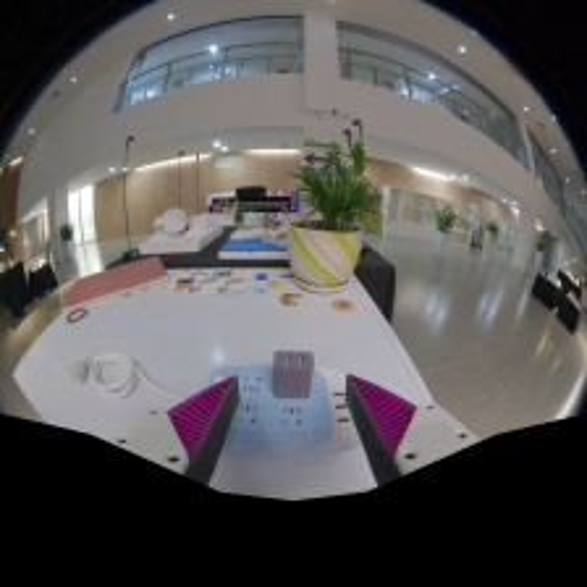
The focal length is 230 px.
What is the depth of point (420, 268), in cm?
334.5
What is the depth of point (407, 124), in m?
2.722
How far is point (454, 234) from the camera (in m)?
5.037
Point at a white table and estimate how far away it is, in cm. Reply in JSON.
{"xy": [197, 328], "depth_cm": 38.6}
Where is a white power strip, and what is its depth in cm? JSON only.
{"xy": [286, 417], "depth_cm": 20.0}
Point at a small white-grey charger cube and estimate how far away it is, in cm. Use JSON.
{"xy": [294, 370], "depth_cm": 20.8}
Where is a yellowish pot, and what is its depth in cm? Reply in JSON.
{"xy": [328, 247], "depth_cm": 46.1}
